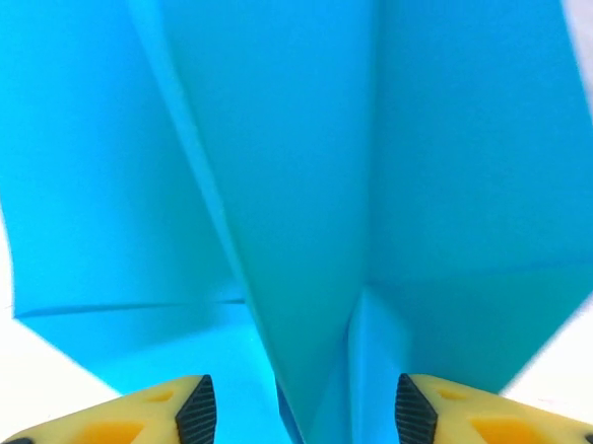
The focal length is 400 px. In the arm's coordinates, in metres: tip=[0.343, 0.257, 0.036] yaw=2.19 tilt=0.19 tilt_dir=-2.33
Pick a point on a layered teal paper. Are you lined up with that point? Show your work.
Layered teal paper: pixel (302, 202)
Where the gripper would land: (306, 363)
Offset right in the picture ≈ -0.001 m
Offset up in the picture ≈ 0.044 m
Picture right, in the arm's axes = (cos(yaw), sin(yaw)) = (cos(2.19), sin(2.19)) = (-0.580, 0.814)
Picture up, in the arm's axes = (-sin(yaw), cos(yaw)) = (-0.814, -0.580)
Move = offset right × picture right + offset up × picture up = -0.001 × (-0.580, 0.814) + 0.044 × (-0.814, -0.580) = (-0.035, -0.026) m
Target = tip + move = (0.343, 0.257) + (-0.035, -0.026) = (0.308, 0.231) m
Distance to move = √((-0.035)² + (-0.026)²) = 0.044 m
Lined up (within 0.02 m)? 0.044 ≥ 0.02, so no
